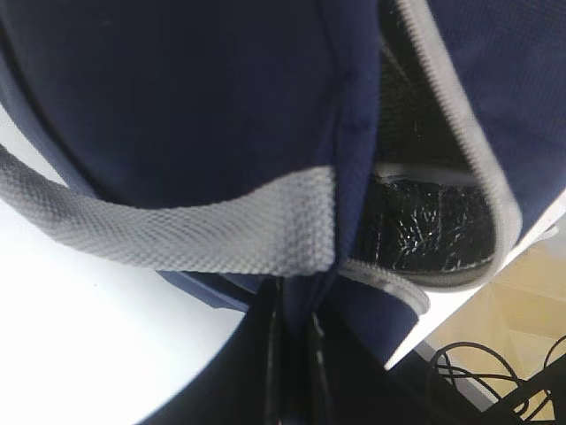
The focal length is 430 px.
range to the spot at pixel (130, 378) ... 25.3 centimeters.
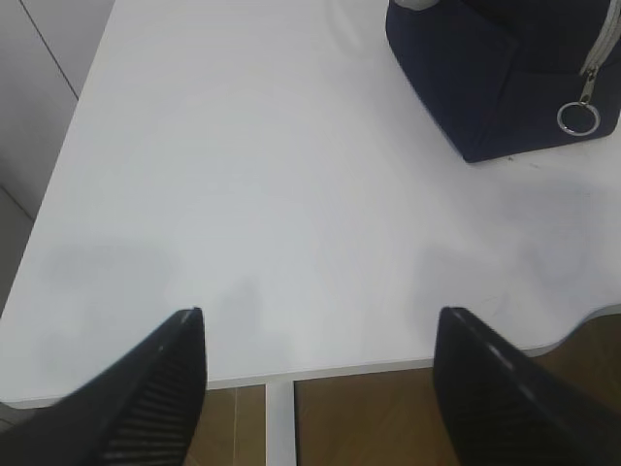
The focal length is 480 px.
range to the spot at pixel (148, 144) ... 47.4 centimeters.
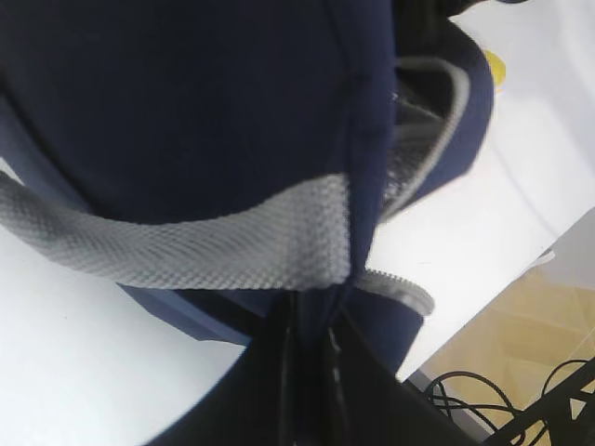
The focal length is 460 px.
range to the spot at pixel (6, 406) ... 22.4 centimeters.
